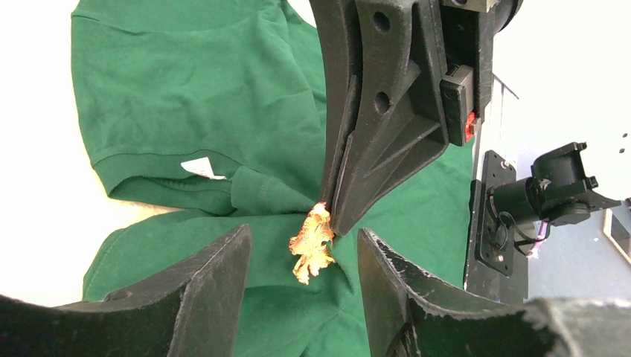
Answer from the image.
Prompt: Is the fingertip distance to the brooch shorter than 60 mm? Format: JSON
Response: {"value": true}

